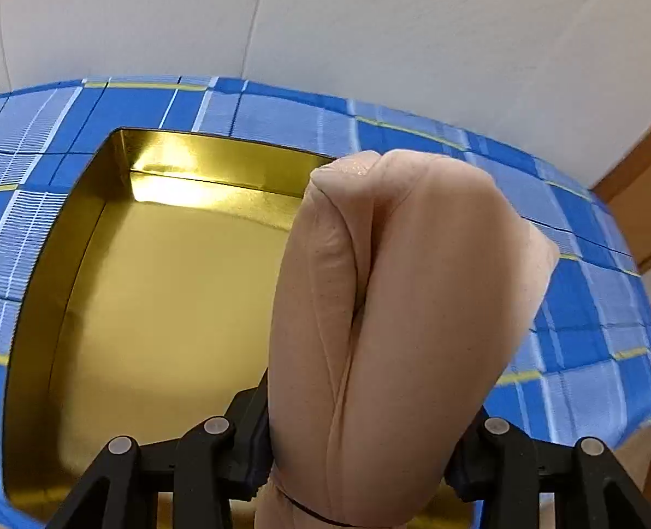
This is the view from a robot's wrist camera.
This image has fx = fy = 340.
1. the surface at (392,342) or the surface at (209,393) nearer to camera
the surface at (392,342)
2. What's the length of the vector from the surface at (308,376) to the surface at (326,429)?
about 14 millimetres
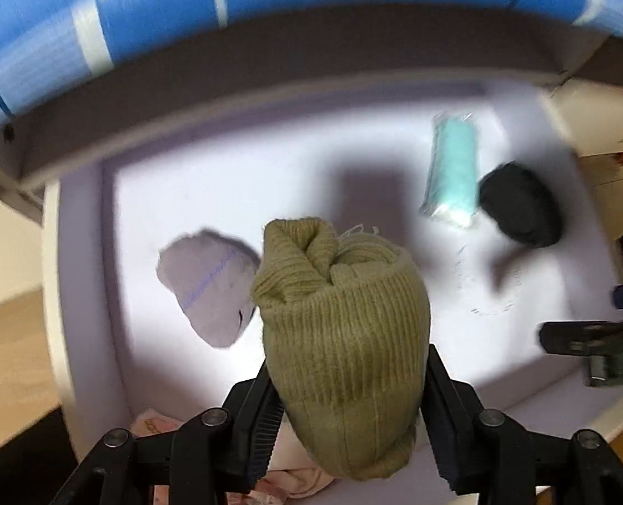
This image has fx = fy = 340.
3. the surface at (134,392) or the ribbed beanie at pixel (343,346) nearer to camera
the ribbed beanie at pixel (343,346)
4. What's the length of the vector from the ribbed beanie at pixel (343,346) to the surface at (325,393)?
about 15 millimetres
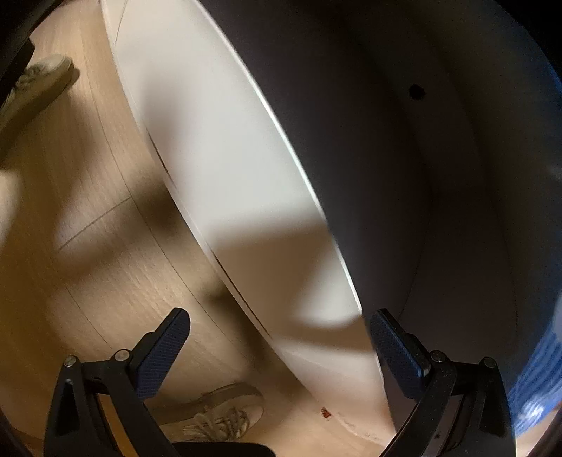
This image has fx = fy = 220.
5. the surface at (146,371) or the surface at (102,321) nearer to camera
the surface at (146,371)
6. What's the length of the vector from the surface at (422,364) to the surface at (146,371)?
about 106 millimetres
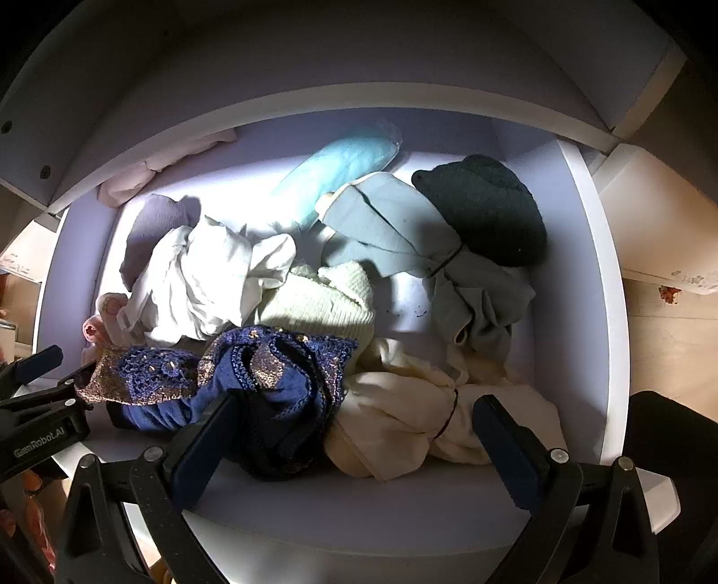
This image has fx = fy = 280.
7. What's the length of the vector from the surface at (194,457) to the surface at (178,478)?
about 12 millimetres
